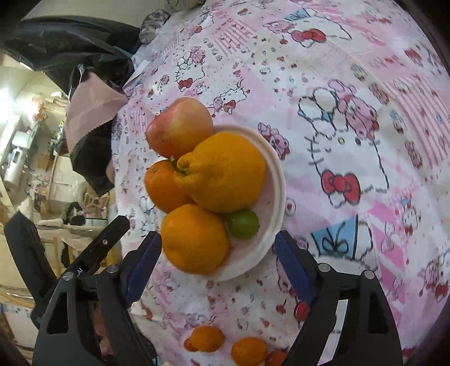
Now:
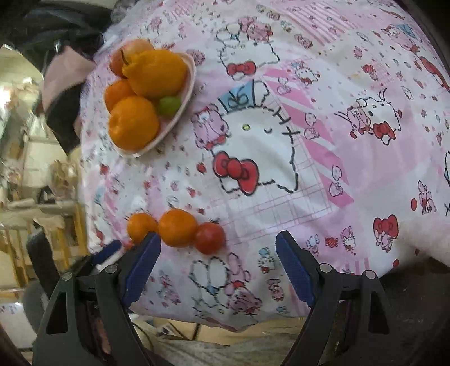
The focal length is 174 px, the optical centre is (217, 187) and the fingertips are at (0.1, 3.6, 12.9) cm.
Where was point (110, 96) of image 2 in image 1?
[158, 195]
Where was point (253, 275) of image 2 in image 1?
out of view
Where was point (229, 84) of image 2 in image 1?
[326, 212]
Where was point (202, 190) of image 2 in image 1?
[277, 324]
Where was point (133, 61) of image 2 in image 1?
[192, 170]
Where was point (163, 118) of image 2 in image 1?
[234, 237]
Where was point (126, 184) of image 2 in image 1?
[183, 286]
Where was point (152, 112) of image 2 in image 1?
[222, 238]
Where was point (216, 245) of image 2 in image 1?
out of view
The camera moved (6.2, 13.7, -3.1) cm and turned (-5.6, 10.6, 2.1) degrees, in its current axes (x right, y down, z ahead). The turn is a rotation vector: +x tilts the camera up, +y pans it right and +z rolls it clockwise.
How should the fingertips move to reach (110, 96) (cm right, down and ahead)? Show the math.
Same point in image 1: (158, 195)
Lens distortion: too large to triangulate
Depth by eye ≈ 21.5 cm
Right of the camera ≈ -17.5 cm
Down from the camera ≈ -14.9 cm
Offset = (right, down, depth) - fingertips = (-17.5, -14.9, 21.5) - (0.1, 3.6, 12.9) = (-17.6, -18.5, 8.6) cm
Between the fingers? no
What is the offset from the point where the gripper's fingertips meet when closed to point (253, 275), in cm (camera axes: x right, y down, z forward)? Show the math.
Same point in image 1: out of view, so can't triangulate
Depth by eye ≈ 14.9 cm
Right of the camera ≈ 3.4 cm
Down from the camera ≈ 8.5 cm
Offset = (right, down, depth) - fingertips = (3.4, 8.5, 14.9) - (0.1, 3.6, 12.9) = (3.3, 4.9, 2.0) cm
Between the fingers? no
